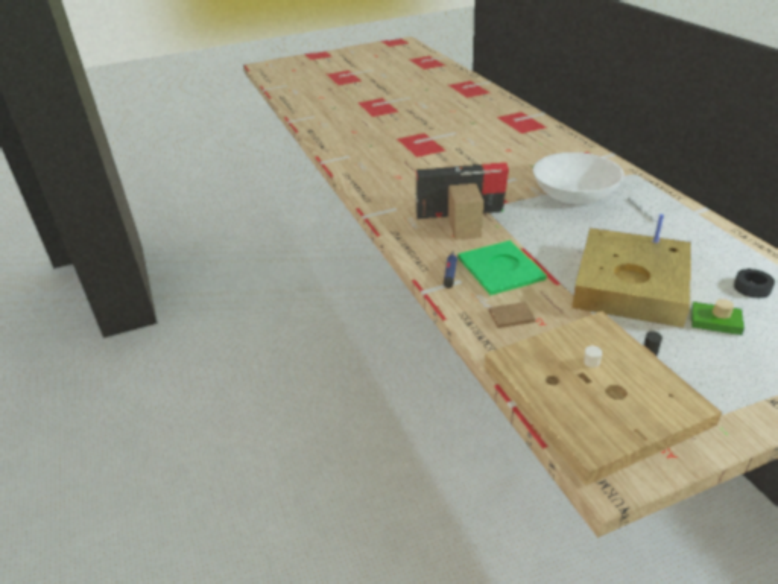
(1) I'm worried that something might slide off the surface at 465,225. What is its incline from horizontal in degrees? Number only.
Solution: 90
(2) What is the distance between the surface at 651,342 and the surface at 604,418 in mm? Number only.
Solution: 158
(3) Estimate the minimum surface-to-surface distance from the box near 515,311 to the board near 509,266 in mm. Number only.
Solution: 35
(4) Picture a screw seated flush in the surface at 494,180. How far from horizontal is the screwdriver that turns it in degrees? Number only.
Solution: 12
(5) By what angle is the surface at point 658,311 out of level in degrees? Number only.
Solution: 90
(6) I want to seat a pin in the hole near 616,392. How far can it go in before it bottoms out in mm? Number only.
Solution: 12
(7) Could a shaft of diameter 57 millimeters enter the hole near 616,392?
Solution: Nope
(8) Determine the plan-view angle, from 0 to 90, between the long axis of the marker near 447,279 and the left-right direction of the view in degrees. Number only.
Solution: 81
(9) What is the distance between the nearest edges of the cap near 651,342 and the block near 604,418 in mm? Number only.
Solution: 9
